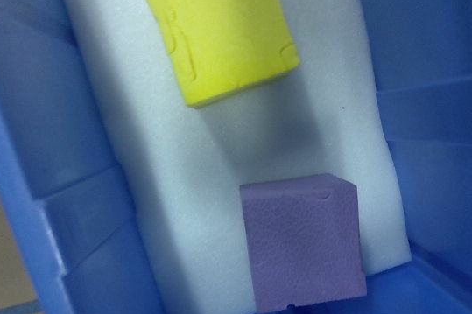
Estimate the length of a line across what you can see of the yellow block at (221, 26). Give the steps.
Physical span ≈ 5.7 cm
Edges: (165, 45), (281, 7)
Apparent span = √((281 − 165)² + (45 − 7)²) = 122 px
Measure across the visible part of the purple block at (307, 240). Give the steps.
Physical span ≈ 5.7 cm
Edges: (248, 249), (359, 234)
Apparent span = √((359 − 248)² + (249 − 234)²) = 112 px
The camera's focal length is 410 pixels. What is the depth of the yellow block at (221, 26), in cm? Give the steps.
Depth = focal length × physical span / apparent span = 410 × 5.7 / 122 = 19.2 cm
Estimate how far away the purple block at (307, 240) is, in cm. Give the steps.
Depth = focal length × physical span / apparent span = 410 × 5.7 / 112 = 20.9 cm
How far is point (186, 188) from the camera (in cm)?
25.6
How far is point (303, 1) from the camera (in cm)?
24.5
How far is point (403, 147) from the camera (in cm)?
24.8
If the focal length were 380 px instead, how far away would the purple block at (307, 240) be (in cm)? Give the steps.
Depth = focal length × physical span / apparent span = 380 × 5.7 / 112 = 19.3 cm
